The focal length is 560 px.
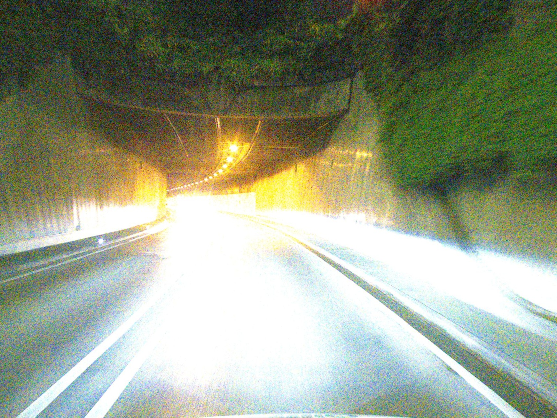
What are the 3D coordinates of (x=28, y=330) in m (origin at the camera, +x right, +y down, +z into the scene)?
(-3.01, 1.39, 6.81)

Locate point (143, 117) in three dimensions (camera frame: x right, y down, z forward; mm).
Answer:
(-5955, -3878, 24952)

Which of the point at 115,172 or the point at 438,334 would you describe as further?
the point at 115,172

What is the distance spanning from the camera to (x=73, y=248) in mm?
16929

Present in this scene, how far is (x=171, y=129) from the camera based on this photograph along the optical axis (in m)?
28.1

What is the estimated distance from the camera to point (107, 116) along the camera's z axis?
2345 cm

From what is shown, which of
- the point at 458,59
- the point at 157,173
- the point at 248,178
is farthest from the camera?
the point at 248,178

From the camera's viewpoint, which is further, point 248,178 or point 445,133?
point 248,178

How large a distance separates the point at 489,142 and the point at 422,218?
421 cm

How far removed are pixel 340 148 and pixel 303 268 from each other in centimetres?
835

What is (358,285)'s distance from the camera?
11168 mm

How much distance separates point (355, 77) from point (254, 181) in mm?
43473

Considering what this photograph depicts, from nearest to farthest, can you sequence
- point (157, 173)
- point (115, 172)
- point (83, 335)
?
point (83, 335) → point (115, 172) → point (157, 173)

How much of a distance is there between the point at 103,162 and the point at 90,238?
3564 mm

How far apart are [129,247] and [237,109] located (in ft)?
23.1

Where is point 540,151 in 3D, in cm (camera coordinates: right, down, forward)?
(267, -56, 570)

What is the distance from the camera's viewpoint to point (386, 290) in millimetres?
10159

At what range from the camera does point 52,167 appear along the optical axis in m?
16.8

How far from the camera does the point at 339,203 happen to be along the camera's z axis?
21187 millimetres

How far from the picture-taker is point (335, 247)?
19.8 m

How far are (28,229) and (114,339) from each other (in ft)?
33.1

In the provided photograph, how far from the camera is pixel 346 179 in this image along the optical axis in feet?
66.2

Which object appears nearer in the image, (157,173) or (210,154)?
(210,154)
